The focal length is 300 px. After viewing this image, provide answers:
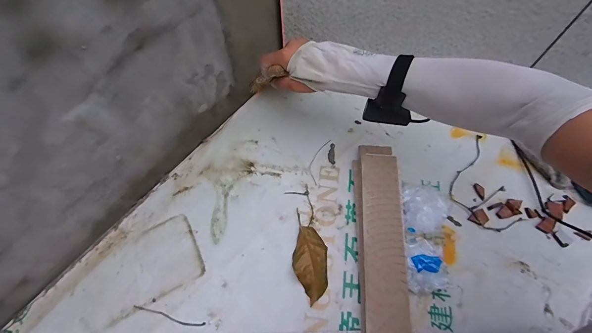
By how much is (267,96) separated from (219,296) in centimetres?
39.2

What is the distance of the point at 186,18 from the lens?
41.4 centimetres

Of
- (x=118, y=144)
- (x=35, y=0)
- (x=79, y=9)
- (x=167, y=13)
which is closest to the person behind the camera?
(x=35, y=0)

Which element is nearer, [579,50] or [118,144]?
[118,144]

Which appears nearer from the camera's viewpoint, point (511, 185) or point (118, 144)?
point (118, 144)

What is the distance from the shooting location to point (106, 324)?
1.509ft

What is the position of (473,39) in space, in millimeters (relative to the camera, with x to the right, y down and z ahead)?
(317, -226, 541)

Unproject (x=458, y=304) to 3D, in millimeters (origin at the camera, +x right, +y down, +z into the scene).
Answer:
(246, 209, 458)

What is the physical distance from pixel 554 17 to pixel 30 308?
951 millimetres

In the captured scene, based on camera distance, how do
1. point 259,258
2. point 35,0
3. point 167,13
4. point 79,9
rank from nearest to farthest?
point 35,0 < point 79,9 < point 167,13 < point 259,258

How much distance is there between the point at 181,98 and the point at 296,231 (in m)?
0.290

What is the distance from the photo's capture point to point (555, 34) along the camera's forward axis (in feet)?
1.670

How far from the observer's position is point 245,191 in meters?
0.548

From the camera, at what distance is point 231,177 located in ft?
1.849

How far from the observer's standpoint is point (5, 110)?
0.303 meters

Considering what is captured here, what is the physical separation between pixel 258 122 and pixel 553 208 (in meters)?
0.549

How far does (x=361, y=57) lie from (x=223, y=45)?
0.736ft

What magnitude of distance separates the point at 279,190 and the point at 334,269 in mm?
166

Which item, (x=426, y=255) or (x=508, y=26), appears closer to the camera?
(x=426, y=255)

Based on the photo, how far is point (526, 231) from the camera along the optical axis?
505 mm

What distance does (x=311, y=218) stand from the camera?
0.524 meters

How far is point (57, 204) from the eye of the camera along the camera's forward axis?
419 millimetres

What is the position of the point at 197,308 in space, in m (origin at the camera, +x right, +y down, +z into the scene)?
(-0.151, 0.217, 0.464)
